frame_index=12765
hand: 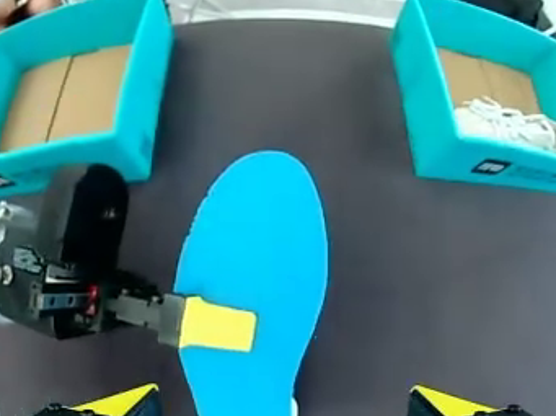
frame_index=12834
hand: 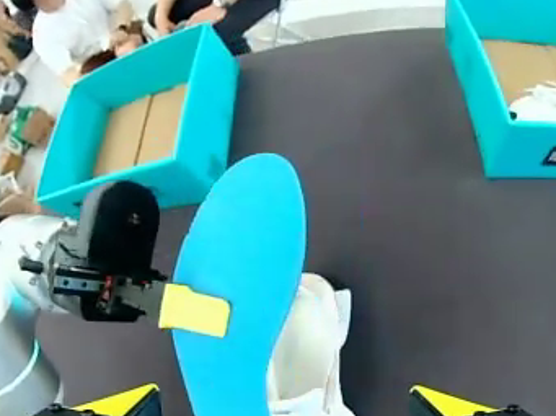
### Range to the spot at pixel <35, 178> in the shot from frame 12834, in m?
2.240 m

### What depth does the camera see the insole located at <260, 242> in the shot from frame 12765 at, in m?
0.197 m

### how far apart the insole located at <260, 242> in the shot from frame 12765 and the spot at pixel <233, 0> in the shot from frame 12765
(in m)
1.861 m

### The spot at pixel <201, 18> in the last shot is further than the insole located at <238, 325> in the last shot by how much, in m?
0.864 m

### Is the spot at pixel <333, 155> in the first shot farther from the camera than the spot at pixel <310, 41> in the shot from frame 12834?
nope

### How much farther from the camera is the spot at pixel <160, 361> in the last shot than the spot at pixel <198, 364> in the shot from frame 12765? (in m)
0.321 m

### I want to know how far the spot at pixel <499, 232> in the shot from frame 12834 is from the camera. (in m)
0.401 m

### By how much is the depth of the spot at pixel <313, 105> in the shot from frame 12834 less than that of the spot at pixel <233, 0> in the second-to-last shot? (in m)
1.057 m

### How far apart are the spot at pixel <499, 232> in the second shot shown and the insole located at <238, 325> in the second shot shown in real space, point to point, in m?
0.392 m

